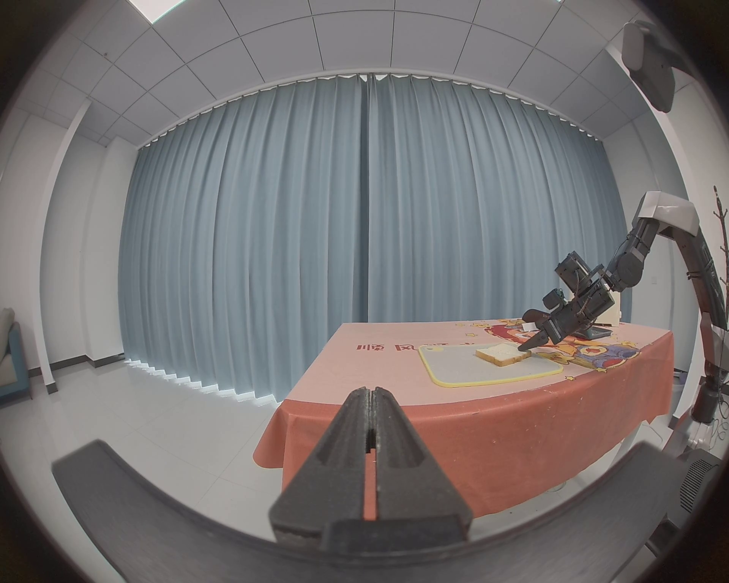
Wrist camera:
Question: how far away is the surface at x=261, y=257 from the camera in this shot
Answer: around 134cm

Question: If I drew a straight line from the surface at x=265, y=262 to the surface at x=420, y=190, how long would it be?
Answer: around 122cm

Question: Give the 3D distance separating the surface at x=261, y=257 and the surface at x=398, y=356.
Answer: around 131cm

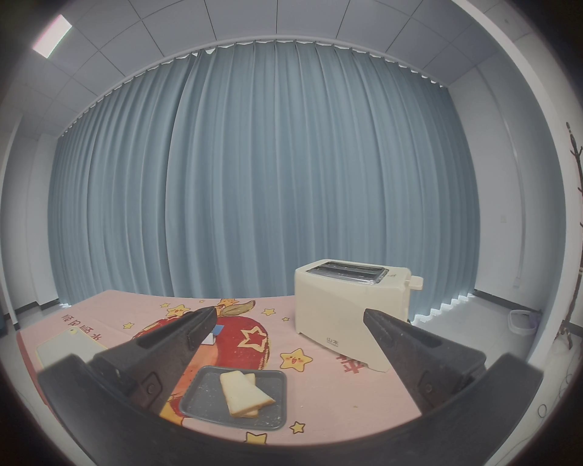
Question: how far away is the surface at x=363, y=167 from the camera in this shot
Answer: around 102cm

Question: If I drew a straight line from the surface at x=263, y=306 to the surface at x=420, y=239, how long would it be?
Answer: around 135cm

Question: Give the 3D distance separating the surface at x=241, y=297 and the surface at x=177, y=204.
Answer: around 79cm

